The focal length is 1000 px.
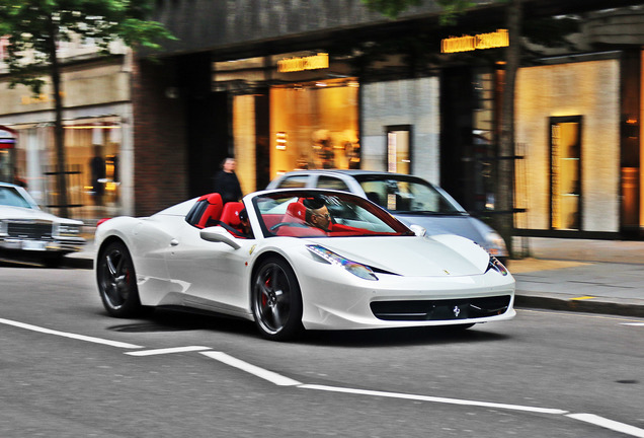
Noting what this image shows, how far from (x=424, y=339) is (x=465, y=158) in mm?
11923

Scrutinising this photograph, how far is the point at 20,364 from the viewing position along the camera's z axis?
6.62m

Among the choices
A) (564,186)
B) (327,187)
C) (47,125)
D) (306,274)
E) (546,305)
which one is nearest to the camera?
(306,274)

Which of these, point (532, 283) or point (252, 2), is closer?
point (532, 283)

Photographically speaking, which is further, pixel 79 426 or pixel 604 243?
pixel 604 243

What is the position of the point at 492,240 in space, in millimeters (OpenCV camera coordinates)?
(1958, 250, 11430)

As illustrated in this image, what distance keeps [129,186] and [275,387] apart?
19.6 metres

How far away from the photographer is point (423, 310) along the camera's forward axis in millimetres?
7105

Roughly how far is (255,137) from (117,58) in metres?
4.34

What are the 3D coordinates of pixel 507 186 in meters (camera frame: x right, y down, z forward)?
(2.61, -0.46, 14.00)

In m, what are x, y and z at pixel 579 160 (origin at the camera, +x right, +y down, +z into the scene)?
(4.81, -1.09, 18.58)

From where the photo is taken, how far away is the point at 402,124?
20266 mm

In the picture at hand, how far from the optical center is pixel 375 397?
17.9 ft

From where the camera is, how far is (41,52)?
20578mm

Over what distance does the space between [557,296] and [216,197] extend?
3.75 m

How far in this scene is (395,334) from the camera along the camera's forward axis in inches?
311

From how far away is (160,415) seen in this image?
5.09 meters

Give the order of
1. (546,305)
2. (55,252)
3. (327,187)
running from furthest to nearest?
1. (55,252)
2. (327,187)
3. (546,305)

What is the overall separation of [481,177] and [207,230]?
11.7 meters

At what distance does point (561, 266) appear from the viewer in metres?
13.6

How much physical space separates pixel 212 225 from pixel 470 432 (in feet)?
14.1

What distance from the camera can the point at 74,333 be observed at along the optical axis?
8.12 meters

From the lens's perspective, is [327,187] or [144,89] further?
[144,89]
